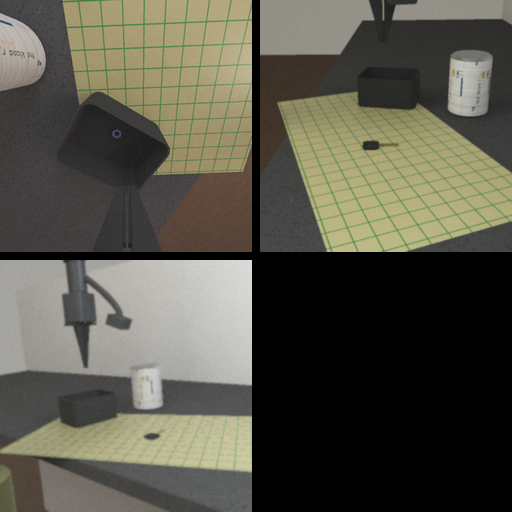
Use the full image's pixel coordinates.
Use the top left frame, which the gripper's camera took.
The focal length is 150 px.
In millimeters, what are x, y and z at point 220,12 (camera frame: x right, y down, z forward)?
(108, -130, 171)

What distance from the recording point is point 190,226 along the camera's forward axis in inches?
65.85

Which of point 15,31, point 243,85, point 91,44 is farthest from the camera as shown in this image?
point 243,85

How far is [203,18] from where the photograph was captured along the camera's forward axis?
6.80 inches

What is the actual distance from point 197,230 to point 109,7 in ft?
7.218

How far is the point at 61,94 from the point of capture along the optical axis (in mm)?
205

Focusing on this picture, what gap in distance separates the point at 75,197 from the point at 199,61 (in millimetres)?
300

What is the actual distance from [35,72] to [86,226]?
1.012 ft

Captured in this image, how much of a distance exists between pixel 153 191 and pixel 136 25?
26.3 centimetres

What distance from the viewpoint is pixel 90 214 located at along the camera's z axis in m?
0.298

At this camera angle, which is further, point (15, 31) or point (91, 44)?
point (91, 44)

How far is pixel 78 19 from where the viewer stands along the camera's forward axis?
17.2cm

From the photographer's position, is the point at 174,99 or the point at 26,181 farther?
the point at 26,181

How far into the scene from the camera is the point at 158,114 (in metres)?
0.217

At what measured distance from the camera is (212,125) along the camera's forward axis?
0.738 feet

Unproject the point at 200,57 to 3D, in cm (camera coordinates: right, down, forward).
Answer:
(9.4, -8.7, 18.9)

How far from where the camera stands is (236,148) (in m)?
0.241
